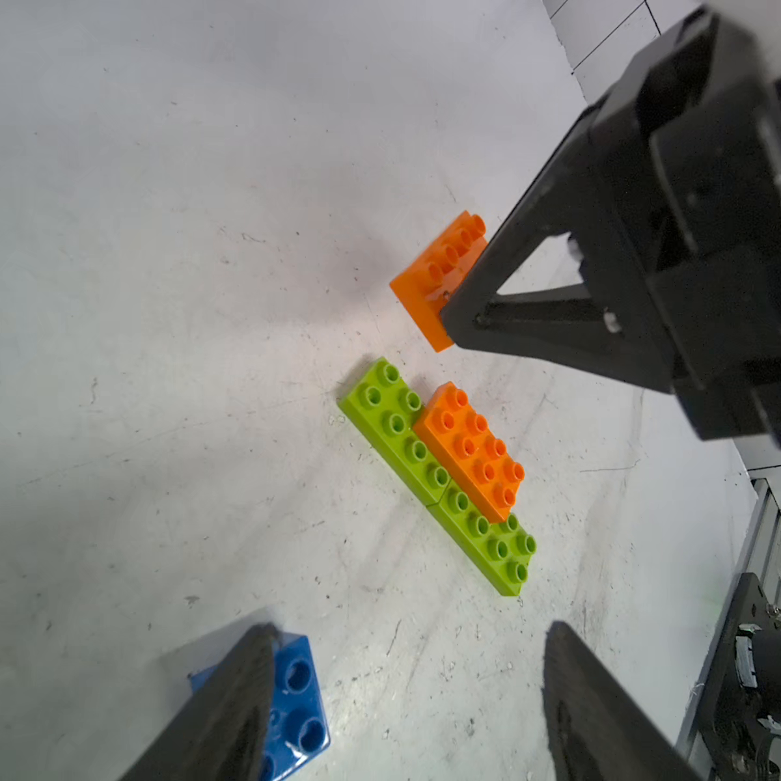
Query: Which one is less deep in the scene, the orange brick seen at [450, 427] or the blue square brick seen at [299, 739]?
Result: The closer one is the blue square brick.
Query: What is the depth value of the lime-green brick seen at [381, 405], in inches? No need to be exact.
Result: Its depth is about 8in.
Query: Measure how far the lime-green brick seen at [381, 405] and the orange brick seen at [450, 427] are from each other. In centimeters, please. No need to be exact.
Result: 3cm
